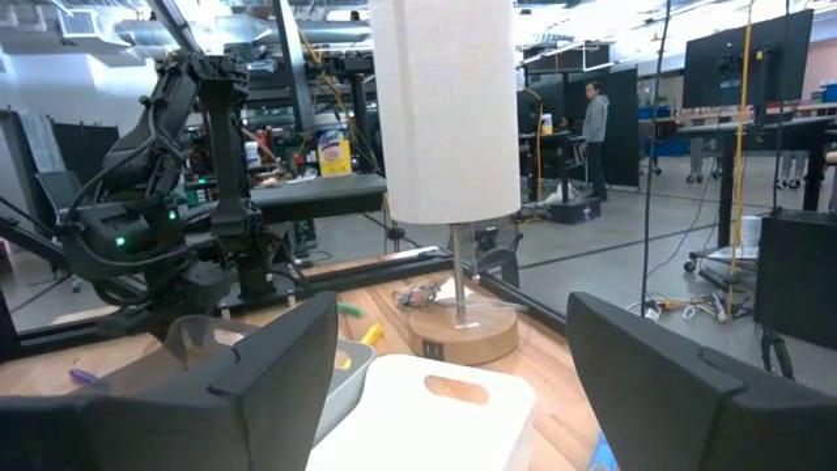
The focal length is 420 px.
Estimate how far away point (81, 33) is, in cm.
482.9
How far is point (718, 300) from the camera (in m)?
2.520
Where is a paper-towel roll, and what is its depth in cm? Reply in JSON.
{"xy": [442, 38], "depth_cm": 38.7}
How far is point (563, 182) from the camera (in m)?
5.036
